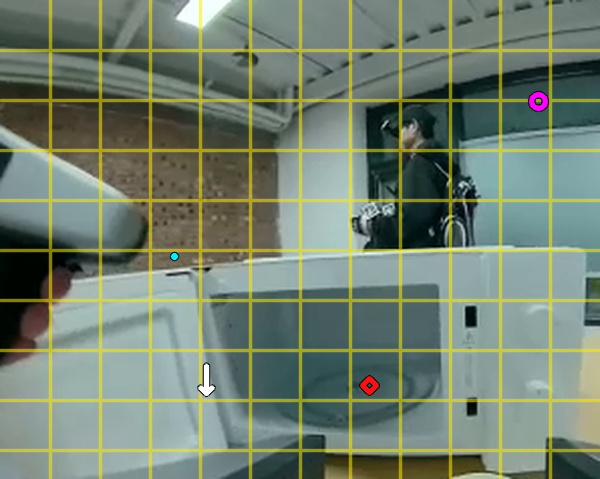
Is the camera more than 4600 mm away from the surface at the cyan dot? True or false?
False.

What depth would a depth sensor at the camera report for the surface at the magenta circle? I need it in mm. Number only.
2014

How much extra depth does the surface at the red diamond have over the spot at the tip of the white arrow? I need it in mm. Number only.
73

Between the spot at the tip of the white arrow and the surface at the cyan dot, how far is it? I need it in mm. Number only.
2884

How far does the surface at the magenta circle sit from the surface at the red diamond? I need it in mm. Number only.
2820

